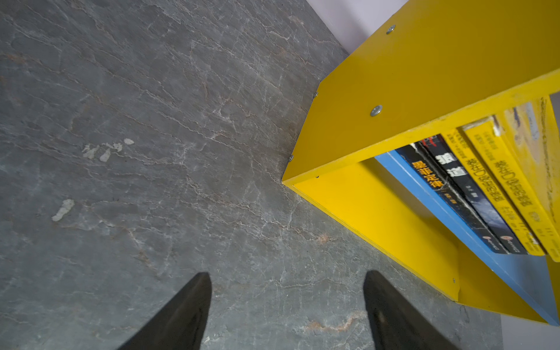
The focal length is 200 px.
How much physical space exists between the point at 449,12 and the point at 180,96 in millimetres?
265

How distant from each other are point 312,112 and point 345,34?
253 millimetres

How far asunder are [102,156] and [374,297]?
231 mm

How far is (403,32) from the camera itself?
0.21 metres

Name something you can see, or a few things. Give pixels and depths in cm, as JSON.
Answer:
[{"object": "grey floor", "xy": [152, 121], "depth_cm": 20.4}]

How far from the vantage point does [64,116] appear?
0.17 meters

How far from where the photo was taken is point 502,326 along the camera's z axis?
1.823ft

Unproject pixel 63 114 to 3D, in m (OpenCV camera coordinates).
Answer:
(-0.190, -0.046, 0.169)

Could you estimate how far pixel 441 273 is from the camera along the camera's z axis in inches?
16.48

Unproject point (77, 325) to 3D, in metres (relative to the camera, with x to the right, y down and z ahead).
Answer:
(-0.155, 0.108, 0.148)

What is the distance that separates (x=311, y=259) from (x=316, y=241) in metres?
0.02

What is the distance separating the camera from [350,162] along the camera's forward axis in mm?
182

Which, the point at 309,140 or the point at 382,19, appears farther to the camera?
the point at 382,19

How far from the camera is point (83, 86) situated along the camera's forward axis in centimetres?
18.1

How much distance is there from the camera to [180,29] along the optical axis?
0.795 ft

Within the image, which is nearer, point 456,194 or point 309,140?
point 456,194

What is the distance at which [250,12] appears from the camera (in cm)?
30.9

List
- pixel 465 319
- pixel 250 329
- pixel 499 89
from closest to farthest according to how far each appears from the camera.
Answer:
pixel 499 89
pixel 250 329
pixel 465 319
